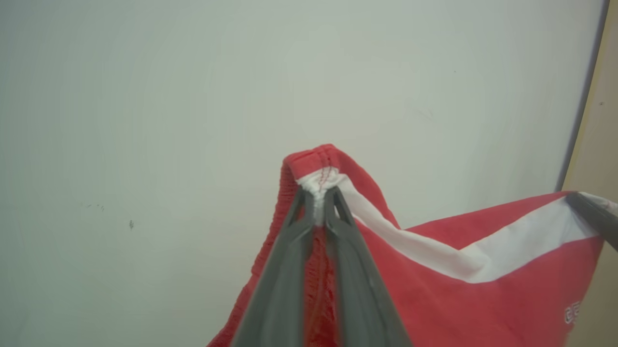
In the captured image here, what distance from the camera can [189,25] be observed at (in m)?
0.287

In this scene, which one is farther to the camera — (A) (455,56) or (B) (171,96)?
(A) (455,56)

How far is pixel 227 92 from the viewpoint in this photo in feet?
1.072

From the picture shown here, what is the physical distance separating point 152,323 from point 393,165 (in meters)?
0.471

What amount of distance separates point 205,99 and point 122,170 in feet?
0.422

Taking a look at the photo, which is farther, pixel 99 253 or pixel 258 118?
pixel 258 118

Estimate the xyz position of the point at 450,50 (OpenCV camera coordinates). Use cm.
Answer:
(27.2, -25.9, 43.6)

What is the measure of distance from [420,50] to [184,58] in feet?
1.288

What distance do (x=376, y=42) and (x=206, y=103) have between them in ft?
0.983

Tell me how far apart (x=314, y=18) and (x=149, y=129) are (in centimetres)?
28.4

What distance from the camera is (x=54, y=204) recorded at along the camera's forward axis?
0.724 feet

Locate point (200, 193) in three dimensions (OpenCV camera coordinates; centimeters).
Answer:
(-13.8, 1.2, 29.4)

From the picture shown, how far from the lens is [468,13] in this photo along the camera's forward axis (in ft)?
1.429

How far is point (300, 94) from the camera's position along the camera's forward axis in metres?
0.363

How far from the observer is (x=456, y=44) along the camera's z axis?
436 millimetres

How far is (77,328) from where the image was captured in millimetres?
241

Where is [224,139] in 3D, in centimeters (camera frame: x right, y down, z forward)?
(-11.8, -6.3, 32.6)

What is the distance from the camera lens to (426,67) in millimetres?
428

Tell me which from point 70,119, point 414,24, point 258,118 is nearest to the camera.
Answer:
point 70,119

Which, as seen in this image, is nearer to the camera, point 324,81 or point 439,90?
point 324,81

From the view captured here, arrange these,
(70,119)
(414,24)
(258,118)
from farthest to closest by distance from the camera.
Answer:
(414,24)
(258,118)
(70,119)

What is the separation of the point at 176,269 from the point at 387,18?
51.1 cm

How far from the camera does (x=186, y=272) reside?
294mm
